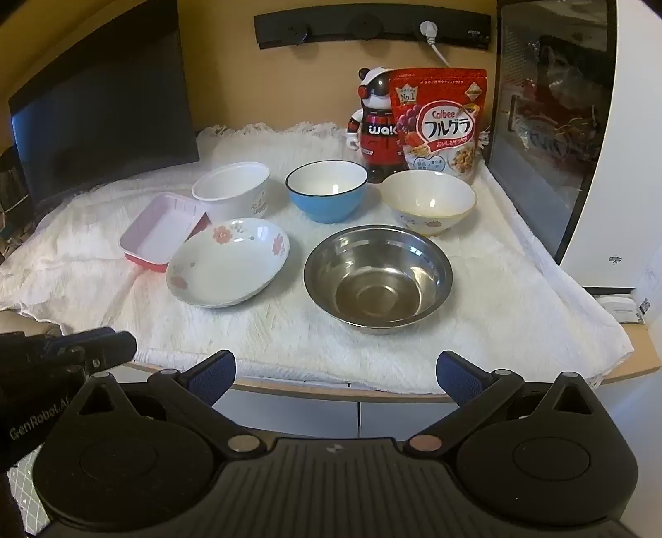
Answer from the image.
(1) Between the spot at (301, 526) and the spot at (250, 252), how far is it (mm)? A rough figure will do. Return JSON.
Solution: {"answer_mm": 458}
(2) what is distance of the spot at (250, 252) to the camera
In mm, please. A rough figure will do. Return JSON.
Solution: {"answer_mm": 468}
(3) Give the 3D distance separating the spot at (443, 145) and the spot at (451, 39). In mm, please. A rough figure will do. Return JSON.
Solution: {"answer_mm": 251}
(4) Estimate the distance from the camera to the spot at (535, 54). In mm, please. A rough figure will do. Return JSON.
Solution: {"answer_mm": 312}
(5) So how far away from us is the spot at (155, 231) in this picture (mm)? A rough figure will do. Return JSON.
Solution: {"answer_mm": 510}
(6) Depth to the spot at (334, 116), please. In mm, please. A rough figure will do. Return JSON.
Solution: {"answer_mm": 632}
